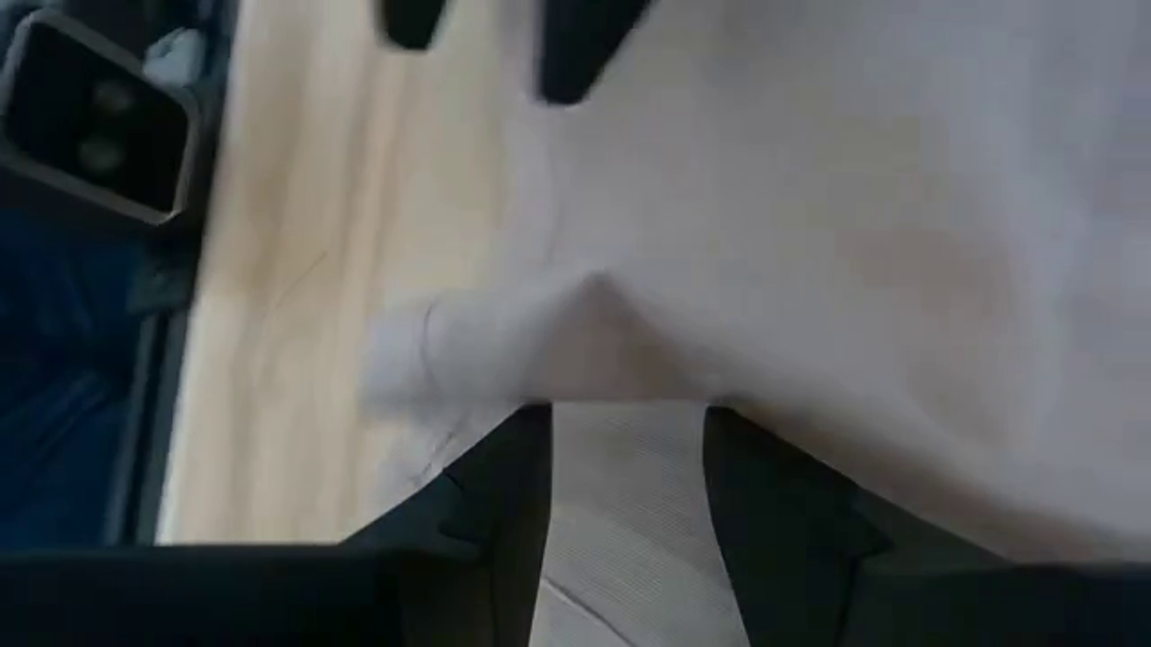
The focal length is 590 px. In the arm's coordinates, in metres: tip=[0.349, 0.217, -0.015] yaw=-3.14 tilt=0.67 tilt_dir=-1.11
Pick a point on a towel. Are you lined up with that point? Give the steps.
Towel: at (594, 315)
Spot straight below the gripper: (640, 427)
Error right in the image ≈ -0.009 m
Error up in the image ≈ 0.023 m
Image right, in the arm's axes = (cos(yaw), sin(yaw)) = (cos(-3.14), sin(-3.14)) = (-1.000, -0.002)
Image up, in the arm's axes = (-sin(yaw), cos(yaw)) = (0.002, -1.000)
Move = error right * image right + error up * image up = -0.009 * (-1.000, -0.002) + 0.023 * (0.002, -1.000) = (0.009, -0.023) m
New position = tip + move = (0.349, 0.217) + (0.009, -0.023) = (0.358, 0.194) m
Distance to move = sqrt(0.009^2 + (-0.023)^2) = 0.025 m
Lined up (within 0.02 m)? 0.025 >= 0.02, so no
